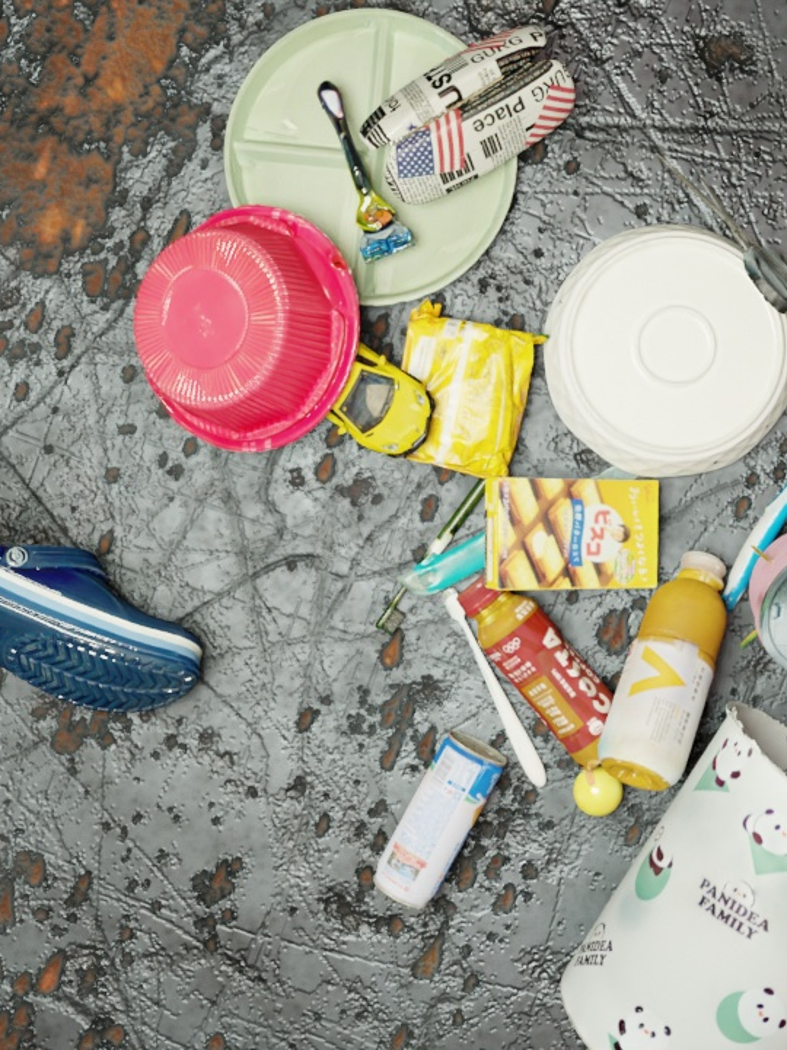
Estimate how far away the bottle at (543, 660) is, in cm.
106.6
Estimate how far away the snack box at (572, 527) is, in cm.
105.2
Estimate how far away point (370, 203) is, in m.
1.02
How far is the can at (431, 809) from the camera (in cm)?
107.2
